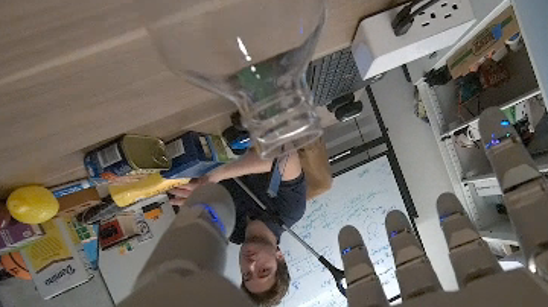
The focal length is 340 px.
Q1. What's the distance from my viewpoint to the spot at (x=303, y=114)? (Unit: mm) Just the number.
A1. 128

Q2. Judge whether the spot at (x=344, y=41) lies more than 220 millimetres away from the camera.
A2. yes

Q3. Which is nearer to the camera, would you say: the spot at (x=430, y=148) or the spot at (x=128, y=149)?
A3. spot at (x=128, y=149)

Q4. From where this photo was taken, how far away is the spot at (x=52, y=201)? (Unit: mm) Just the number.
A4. 677

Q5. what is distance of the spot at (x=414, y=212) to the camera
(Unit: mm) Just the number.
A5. 1883

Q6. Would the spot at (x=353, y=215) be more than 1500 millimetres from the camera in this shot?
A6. yes

